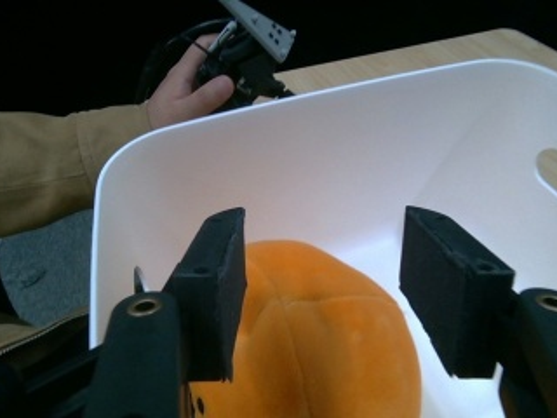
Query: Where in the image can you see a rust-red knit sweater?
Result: I can't tell, because I don't see any rust-red knit sweater.
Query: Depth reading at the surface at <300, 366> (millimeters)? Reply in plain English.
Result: About 117 millimetres from the camera.
